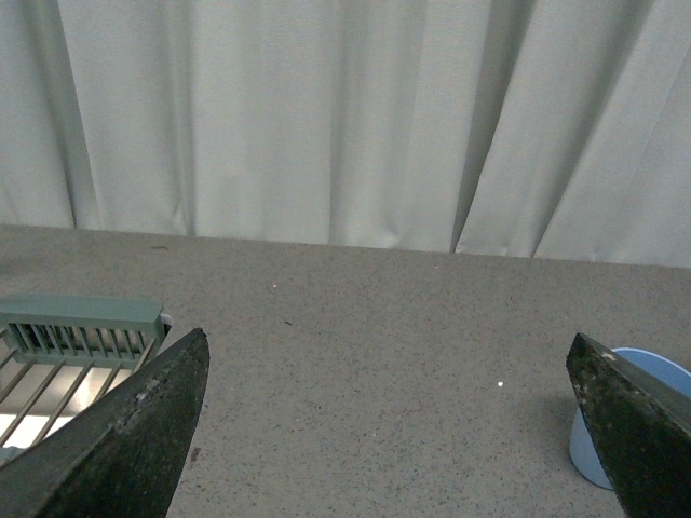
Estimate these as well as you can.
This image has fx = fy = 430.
Give the distance from the end effector fingertips to the blue cup at pixel <626, 426>. Answer in metres. No need to be exact. Just the number.
0.05

